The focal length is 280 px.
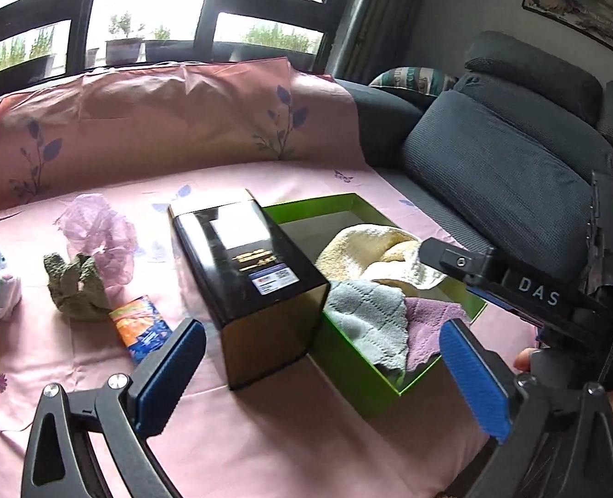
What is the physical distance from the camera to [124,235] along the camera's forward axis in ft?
0.891

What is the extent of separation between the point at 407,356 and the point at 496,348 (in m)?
0.211

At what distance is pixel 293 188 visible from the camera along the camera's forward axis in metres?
0.556

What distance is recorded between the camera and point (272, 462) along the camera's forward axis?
0.634 feet

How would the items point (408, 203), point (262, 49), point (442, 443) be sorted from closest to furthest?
point (442, 443), point (408, 203), point (262, 49)

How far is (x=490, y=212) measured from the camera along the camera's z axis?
637 millimetres

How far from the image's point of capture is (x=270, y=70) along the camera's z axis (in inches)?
22.82

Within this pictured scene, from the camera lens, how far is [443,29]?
3.064 ft

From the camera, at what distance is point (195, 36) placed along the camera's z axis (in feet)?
2.920

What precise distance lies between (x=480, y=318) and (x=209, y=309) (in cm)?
42.0

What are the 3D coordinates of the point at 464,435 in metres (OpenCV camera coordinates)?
(0.173, 0.213, 0.228)

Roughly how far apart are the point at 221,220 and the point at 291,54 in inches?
56.05

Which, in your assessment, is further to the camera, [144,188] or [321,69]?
[321,69]

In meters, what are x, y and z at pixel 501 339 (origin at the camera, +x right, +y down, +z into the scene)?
(0.318, 0.153, 0.365)

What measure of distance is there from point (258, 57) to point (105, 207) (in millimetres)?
1275

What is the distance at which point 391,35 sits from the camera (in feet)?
3.426

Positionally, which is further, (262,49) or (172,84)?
(262,49)

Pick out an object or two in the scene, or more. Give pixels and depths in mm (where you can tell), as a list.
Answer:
- grey cloth [366,313]: 290 mm
- olive cloth [74,285]
- pink mesh pouf [99,230]
- purple cloth [430,331]: 262 mm
- cream towel [370,248]: 388 mm
- green box [361,381]: 226 mm
